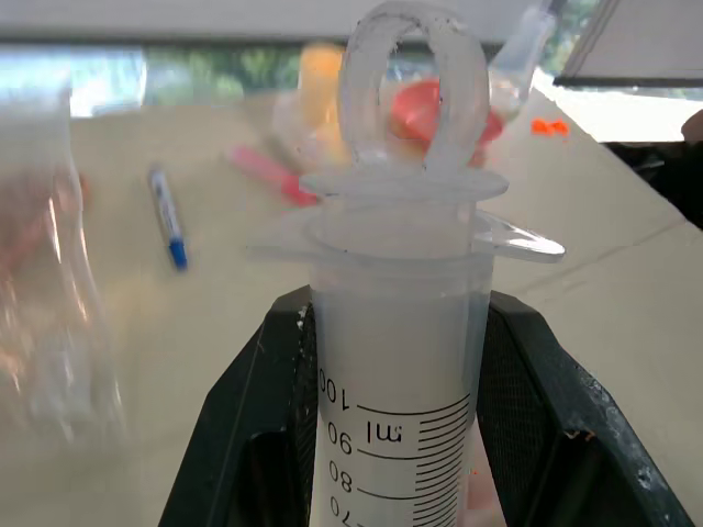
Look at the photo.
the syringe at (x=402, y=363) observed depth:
7.7 centimeters
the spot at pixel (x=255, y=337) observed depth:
7.5 centimeters
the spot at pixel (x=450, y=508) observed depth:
9.1 centimeters
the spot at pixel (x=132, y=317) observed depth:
35.0 centimeters
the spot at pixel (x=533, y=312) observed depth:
8.0 centimeters
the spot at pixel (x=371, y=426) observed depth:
8.2 centimeters
